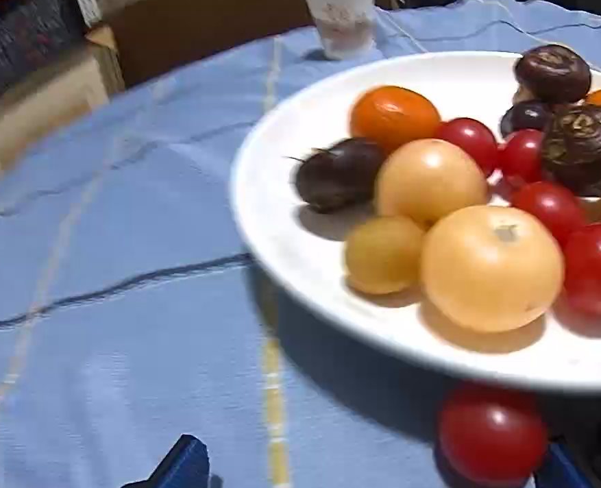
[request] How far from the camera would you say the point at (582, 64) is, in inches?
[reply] ~6.6 in.
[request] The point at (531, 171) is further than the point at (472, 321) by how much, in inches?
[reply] ~1.8 in.
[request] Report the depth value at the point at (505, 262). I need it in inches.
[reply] ~4.1 in.
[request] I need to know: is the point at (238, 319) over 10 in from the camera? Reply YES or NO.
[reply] NO.
